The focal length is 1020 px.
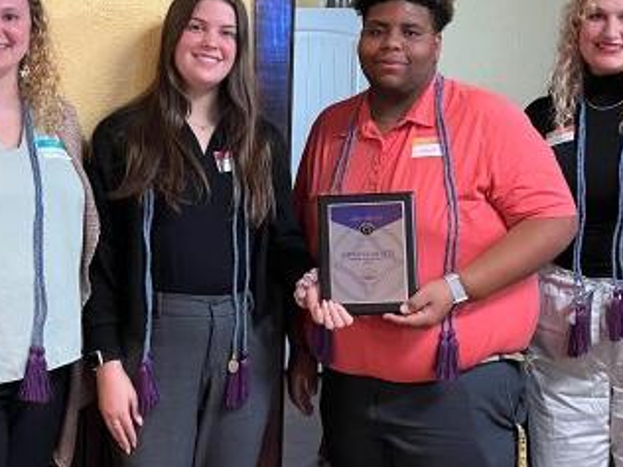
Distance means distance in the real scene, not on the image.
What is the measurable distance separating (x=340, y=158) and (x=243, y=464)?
0.65 metres

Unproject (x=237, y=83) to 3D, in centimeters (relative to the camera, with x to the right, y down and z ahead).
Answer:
(-15, -30, 209)

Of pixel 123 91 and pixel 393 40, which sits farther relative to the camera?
pixel 123 91

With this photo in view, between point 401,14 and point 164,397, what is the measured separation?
0.88m

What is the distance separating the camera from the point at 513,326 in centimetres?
200

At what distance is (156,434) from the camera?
2.04 meters

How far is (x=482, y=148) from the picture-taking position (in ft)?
6.52

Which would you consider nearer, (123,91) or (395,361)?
(395,361)

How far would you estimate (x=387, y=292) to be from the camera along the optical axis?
190 centimetres

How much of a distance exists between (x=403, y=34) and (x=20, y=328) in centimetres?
91

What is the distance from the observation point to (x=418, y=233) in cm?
195

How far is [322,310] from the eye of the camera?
1.93 metres

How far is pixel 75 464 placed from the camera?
7.83 ft

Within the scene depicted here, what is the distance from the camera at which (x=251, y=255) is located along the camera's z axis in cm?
208

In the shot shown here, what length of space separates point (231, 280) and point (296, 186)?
12.6 inches

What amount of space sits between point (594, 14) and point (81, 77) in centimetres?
115

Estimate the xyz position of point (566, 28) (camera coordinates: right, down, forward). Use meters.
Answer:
(0.57, -0.45, 2.25)

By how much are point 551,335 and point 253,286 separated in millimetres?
652

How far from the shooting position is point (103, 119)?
2.25m

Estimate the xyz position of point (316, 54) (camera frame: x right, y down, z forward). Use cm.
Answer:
(3, -100, 574)
